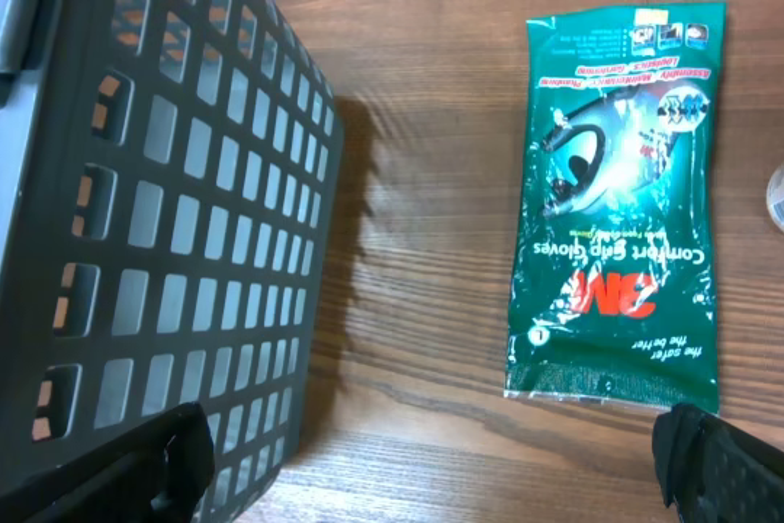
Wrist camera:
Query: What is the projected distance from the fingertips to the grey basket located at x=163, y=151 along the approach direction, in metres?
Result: I'd say 0.126 metres.
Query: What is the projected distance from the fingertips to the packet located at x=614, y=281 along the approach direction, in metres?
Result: I'd say 0.221 metres.
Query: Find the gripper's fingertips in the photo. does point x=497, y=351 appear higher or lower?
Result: Point x=497, y=351 is higher in the photo.
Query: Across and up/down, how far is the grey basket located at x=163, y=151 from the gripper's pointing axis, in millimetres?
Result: It's 116 millimetres to the left and 28 millimetres up in the gripper's frame.
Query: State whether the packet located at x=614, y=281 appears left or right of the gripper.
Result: Looks like right.
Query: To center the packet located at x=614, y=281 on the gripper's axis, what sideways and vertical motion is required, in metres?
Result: To line the gripper up with the packet located at x=614, y=281 in its own frame, it should move 0.123 metres to the right and 0.085 metres down.
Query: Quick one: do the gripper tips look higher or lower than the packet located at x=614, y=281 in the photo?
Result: The gripper tips are lower in the photo.
